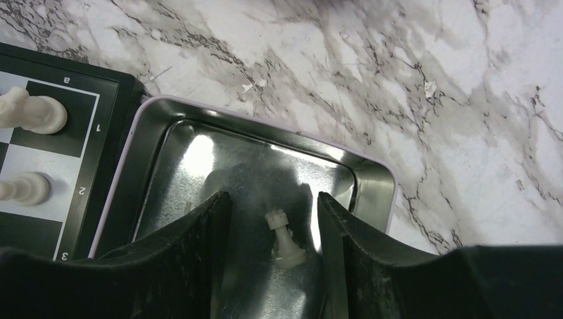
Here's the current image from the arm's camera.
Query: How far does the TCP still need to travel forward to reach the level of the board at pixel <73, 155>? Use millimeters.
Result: approximately 10 mm
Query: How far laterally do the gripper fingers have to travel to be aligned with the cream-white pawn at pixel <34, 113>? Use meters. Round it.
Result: 0.10 m left
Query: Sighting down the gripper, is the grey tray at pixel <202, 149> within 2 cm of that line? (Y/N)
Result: N
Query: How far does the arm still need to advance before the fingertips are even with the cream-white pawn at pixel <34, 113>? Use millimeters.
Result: approximately 14 mm
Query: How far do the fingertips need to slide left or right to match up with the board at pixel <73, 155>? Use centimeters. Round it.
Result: 10 cm left
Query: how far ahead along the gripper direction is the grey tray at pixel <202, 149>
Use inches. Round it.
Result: approximately 1 in
